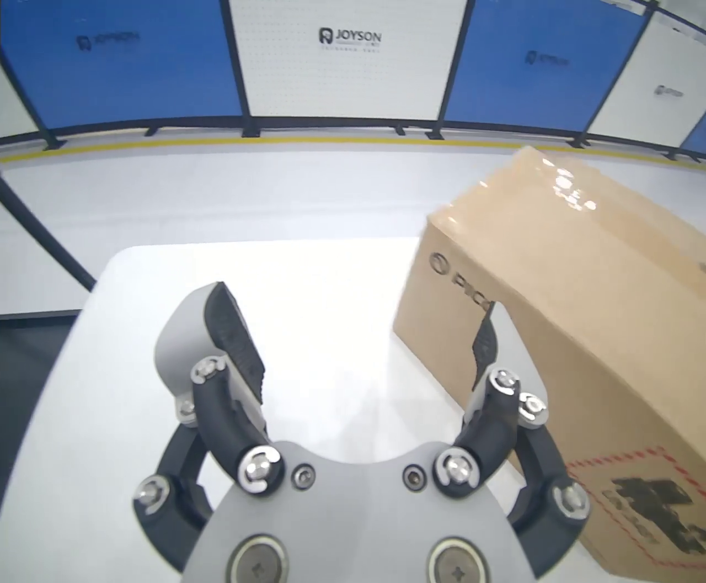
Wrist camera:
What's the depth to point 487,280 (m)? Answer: approximately 0.177 m
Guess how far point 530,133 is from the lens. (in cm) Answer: approximately 236.6 cm
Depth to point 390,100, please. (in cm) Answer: approximately 199.2 cm
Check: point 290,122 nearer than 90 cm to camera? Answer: nope
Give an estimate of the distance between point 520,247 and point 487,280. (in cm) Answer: approximately 3.9 cm
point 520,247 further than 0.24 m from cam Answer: nope
